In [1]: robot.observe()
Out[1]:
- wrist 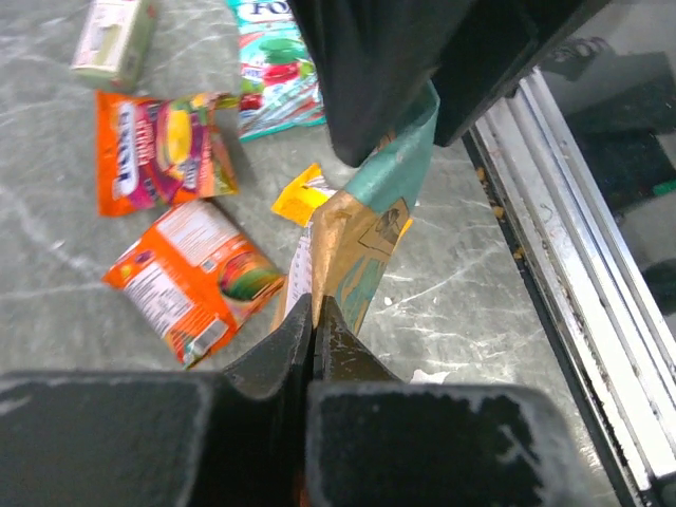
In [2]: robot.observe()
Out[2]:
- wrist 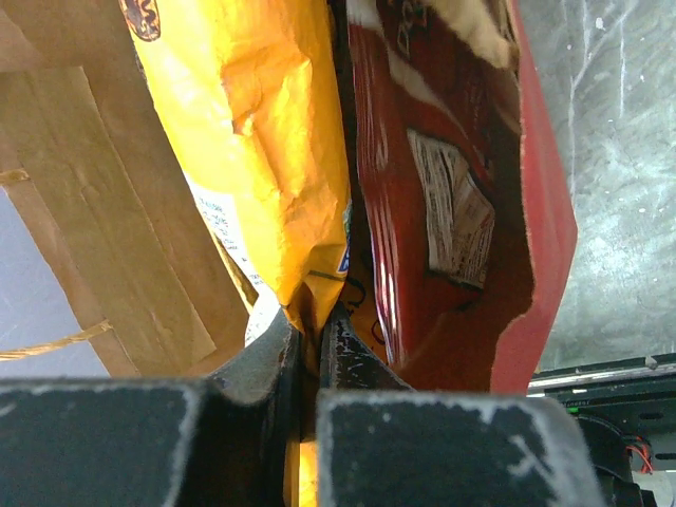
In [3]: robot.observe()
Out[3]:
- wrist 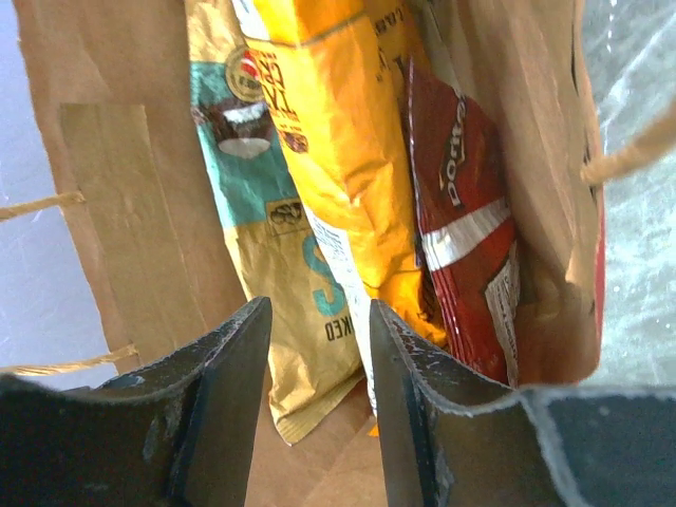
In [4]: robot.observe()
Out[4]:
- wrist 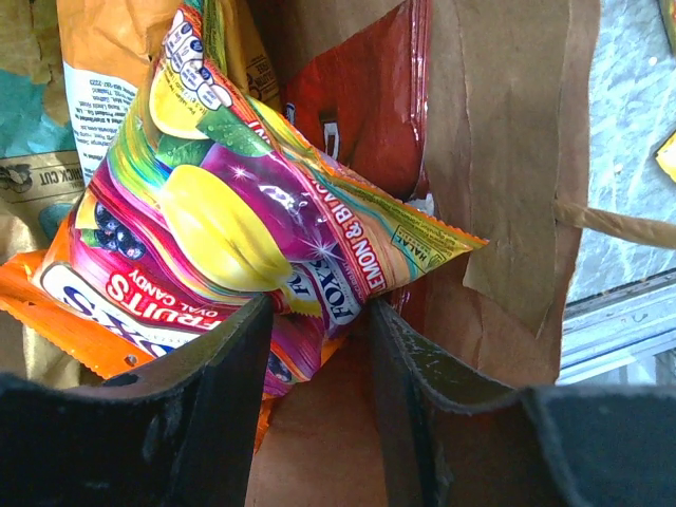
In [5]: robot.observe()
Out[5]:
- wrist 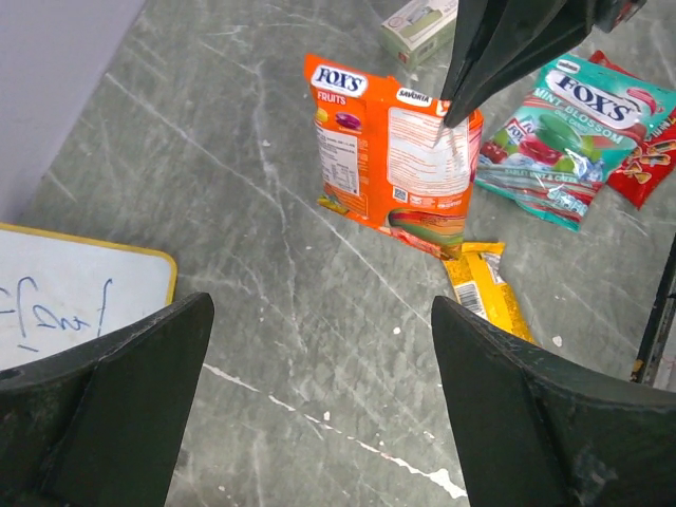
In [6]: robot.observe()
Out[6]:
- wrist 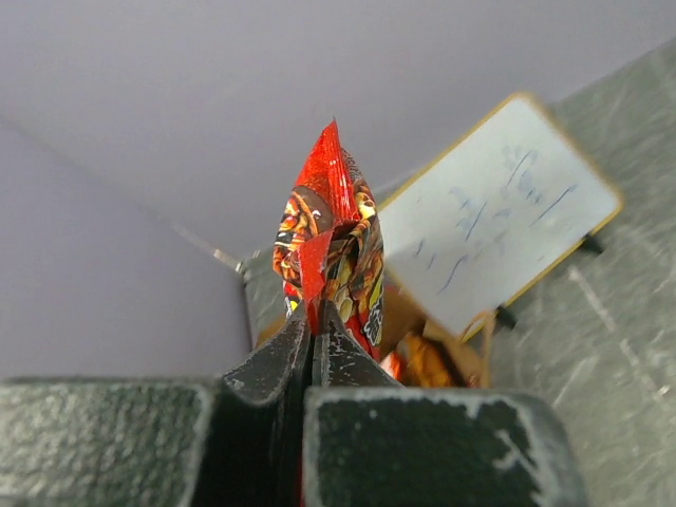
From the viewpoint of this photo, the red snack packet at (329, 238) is 13.7 cm away.
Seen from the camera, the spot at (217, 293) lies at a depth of 74.2 cm.
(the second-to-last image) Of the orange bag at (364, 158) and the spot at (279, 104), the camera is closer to the orange bag at (364, 158).
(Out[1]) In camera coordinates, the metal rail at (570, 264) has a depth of 41.1 cm.
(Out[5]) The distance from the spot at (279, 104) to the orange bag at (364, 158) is 26.5 cm.
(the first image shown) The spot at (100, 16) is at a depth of 45.8 cm.
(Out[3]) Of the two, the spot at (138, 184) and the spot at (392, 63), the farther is the spot at (138, 184).
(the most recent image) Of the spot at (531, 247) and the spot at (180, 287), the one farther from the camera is the spot at (180, 287).
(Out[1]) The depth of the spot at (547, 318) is 41.0 cm.
